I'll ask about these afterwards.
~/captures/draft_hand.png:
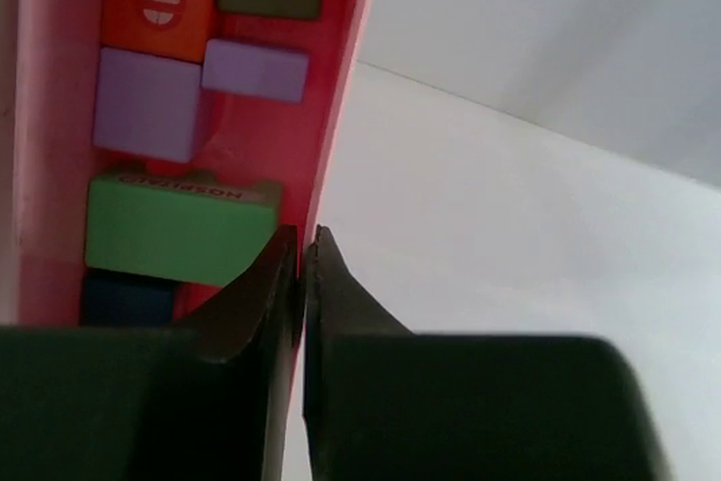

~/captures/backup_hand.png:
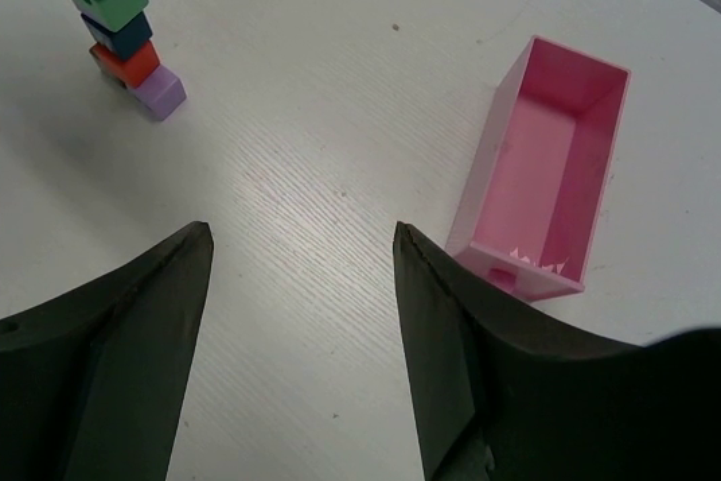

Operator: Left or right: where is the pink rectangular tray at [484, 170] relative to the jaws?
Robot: right
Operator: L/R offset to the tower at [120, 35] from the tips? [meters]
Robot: 0.128 metres to the left
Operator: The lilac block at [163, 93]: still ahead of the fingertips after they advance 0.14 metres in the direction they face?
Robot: yes
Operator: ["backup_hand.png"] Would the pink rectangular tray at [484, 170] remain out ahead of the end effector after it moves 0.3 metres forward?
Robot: no
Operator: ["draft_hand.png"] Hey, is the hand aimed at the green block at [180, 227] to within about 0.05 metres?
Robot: yes
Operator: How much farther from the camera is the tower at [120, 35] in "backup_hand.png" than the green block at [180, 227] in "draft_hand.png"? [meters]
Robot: 0.181 metres
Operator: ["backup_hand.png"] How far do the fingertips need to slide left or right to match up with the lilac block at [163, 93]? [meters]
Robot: 0.116 metres to the left
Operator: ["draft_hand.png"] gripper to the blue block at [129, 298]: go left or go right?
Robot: left
